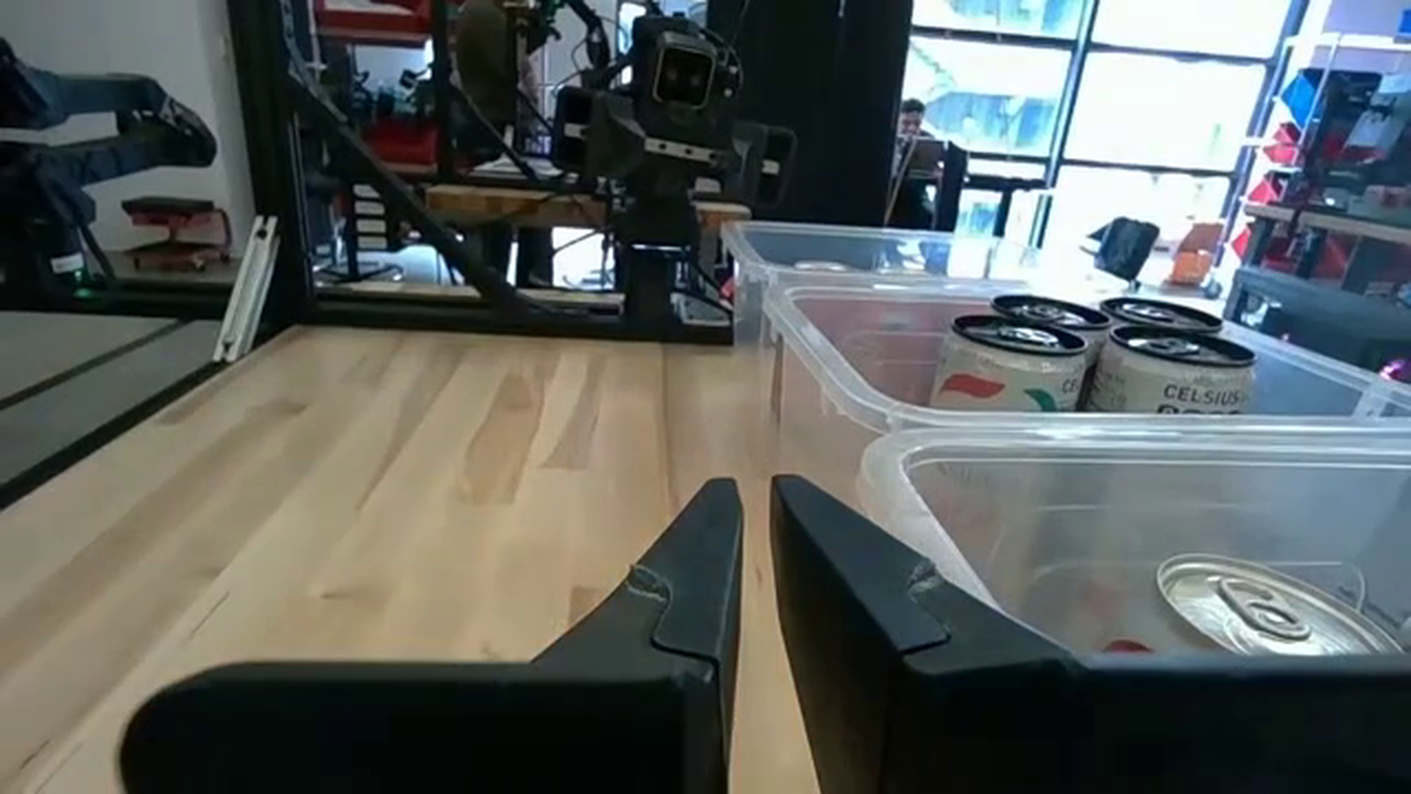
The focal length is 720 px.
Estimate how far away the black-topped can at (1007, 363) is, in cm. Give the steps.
Physical size: about 5.8 cm
Opposite edges: (941, 361), (1084, 366)
Apparent size = sqrt((1084 - 941)^2 + (366 - 361)^2) = 143 px
Distance = focal length * physical size / apparent size = 720 * 5.8 / 143 = 29.2 cm
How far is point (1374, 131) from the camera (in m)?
3.094
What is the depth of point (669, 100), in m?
0.559
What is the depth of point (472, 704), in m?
0.036
